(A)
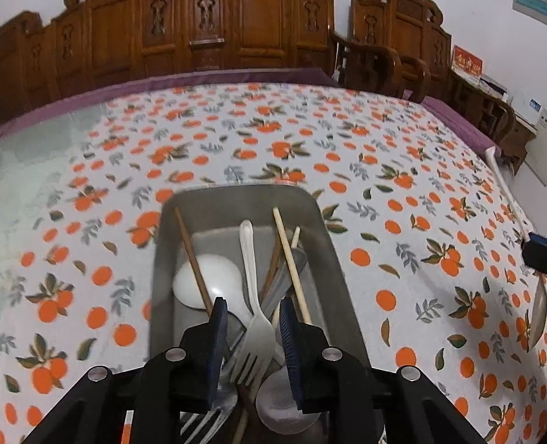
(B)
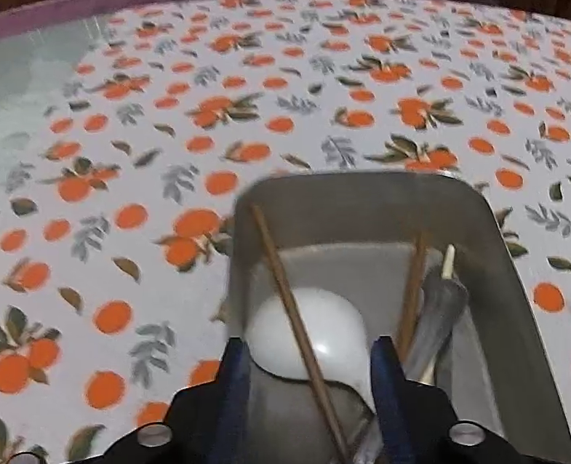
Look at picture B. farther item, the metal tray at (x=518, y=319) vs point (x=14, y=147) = point (x=14, y=147)
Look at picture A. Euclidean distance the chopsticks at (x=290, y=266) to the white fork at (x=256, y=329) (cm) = 6.0
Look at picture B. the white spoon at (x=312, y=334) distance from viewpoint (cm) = 19.0
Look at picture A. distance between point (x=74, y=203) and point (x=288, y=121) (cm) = 35.4
